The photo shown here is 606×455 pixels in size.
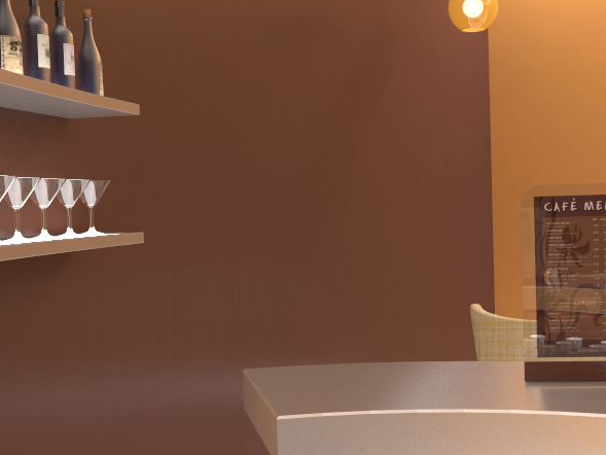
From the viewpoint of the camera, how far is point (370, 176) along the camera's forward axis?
18.1ft

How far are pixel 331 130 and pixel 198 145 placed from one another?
4.35 ft

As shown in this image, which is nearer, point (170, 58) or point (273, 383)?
point (273, 383)

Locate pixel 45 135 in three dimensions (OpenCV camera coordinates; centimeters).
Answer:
(-82, -29, 294)

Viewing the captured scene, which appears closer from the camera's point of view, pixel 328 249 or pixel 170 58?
pixel 170 58

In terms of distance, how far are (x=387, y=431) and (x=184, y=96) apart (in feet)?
8.14

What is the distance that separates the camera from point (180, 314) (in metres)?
3.83

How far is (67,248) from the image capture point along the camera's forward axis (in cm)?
253

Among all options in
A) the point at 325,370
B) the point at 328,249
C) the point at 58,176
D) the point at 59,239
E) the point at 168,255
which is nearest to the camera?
the point at 325,370

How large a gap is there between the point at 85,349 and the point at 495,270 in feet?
14.1

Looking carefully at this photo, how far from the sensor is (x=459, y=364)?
2.13 m

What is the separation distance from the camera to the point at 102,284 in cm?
328

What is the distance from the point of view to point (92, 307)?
3204 millimetres

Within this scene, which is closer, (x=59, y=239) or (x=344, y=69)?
(x=59, y=239)

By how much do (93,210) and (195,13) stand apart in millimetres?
1351

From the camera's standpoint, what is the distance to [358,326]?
5380 millimetres

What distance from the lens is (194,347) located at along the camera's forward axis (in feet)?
12.9

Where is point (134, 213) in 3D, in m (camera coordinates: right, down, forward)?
(-0.64, -0.05, 3.51)

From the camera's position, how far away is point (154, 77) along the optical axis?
3675 mm

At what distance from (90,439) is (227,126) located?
1648 millimetres

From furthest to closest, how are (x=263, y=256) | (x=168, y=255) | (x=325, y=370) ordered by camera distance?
(x=263, y=256) → (x=168, y=255) → (x=325, y=370)

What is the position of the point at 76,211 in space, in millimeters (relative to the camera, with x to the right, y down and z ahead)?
(-766, -54, 3120)

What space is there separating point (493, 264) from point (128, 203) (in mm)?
3999
